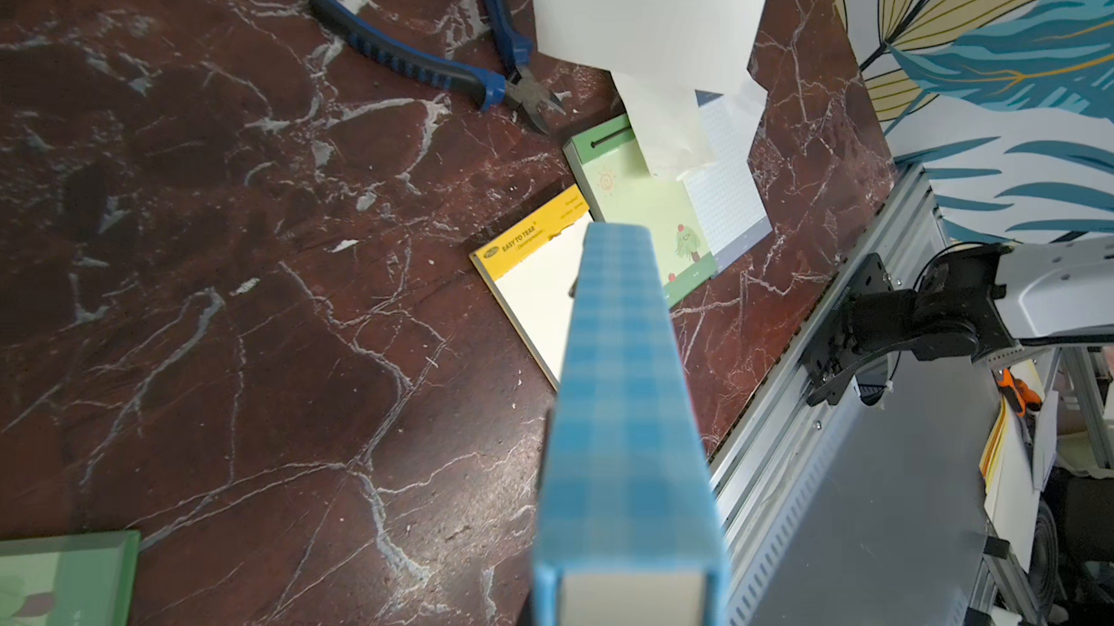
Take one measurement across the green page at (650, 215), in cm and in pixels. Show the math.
Physical size ≈ 15.3 cm
Opposite edges: (582, 133), (705, 280)
Size in the image = √((705 - 582)² + (280 - 133)²) = 192 px
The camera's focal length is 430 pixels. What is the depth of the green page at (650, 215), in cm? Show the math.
Depth = focal length × physical size / size in the image = 430 × 15.3 / 192 = 34.3 cm
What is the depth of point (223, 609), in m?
0.211
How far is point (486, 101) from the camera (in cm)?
28.0
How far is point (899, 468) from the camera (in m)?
0.552
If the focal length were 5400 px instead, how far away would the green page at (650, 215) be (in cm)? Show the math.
Depth = focal length × physical size / size in the image = 5400 × 15.3 / 192 = 430.3 cm
